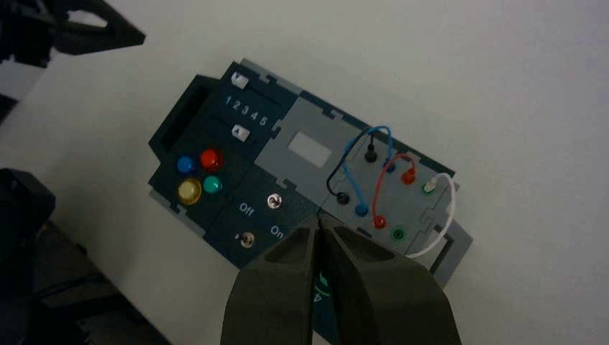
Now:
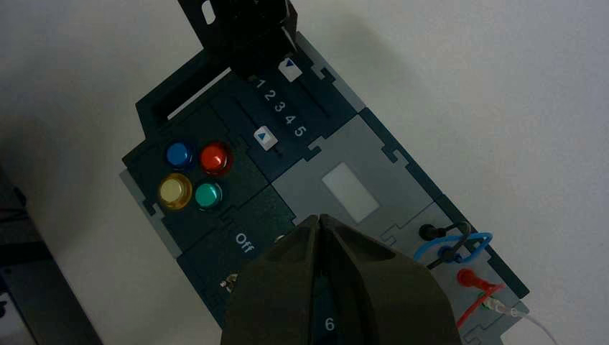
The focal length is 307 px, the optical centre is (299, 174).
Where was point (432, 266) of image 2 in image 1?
[380, 179]
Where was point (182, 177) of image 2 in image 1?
[191, 179]
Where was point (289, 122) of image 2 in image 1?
[254, 118]
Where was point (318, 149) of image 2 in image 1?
[279, 128]
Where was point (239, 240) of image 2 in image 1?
[242, 208]
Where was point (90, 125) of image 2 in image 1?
[120, 179]
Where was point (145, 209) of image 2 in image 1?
[172, 211]
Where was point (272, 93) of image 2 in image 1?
[238, 103]
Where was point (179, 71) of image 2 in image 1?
[172, 111]
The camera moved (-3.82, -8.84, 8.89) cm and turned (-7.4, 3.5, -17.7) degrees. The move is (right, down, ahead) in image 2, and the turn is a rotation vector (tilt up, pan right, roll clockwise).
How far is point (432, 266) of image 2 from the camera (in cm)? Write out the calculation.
Match in image 1: (380, 179)
Lens distortion: small
With the camera's turn undone = (380, 179) rotated by (7.4, -3.5, 17.7) degrees = (361, 161)
Parallax in y = 161 - 266 = -105 px
Pixels from centre = 161 - 174 = -13 px
Depth = (focal length * move down - pixels from centre * move ahead) / parallax = (307 * (-8.84) - (-13) * 8.89) / (-105) = (-2713.88 - (-115.57)) / (-105) = -2598.31 / (-105) = 24.7 cm
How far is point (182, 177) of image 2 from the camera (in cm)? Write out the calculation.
Match in image 1: (191, 179)
Lens distortion: small
With the camera's turn undone = (191, 179) rotated by (7.4, -3.5, 17.7) degrees = (178, 102)
Parallax in y = 102 - 177 = -75 px
Pixels from centre = 102 - 174 = -72 px
Depth = (focal length * move down - pixels from centre * move ahead) / parallax = (307 * (-8.84) - (-72) * 8.89) / (-75) = (-2713.88 - (-640.08)) / (-75) = -2073.8 / (-75) = 27.7 cm
